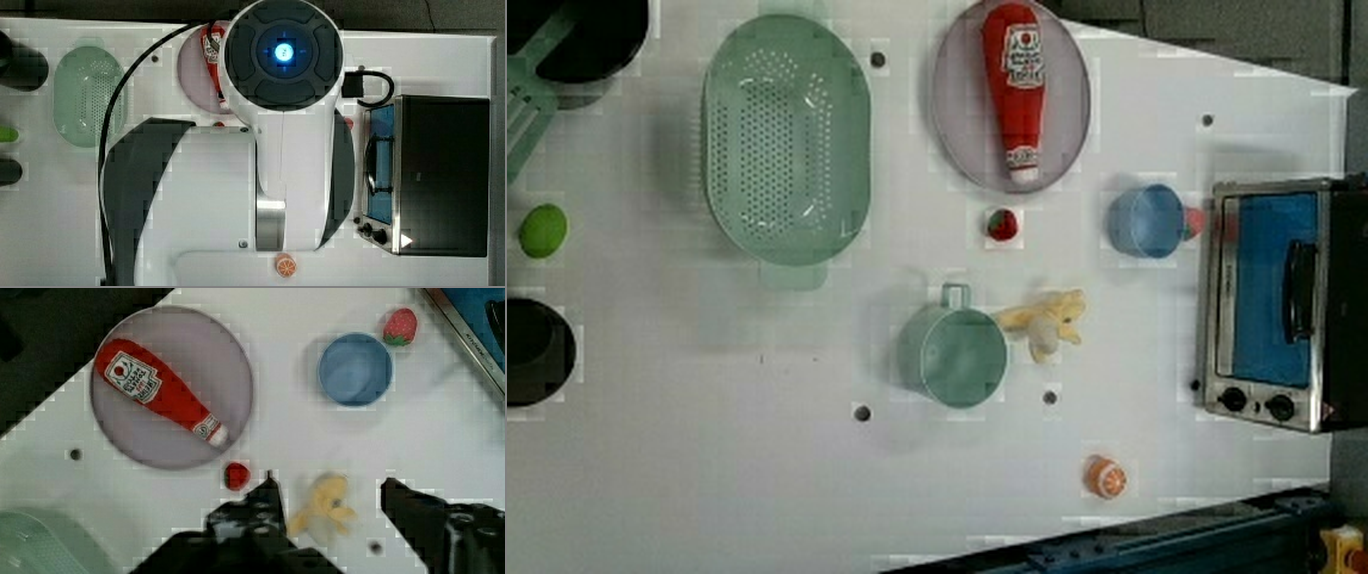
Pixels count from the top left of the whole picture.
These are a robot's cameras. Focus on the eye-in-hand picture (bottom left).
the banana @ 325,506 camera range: 59.3 centimeters
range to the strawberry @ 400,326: 55.7 centimeters
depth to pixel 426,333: 59.0 centimeters
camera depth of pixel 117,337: 57.3 centimeters
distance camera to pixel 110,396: 58.4 centimeters
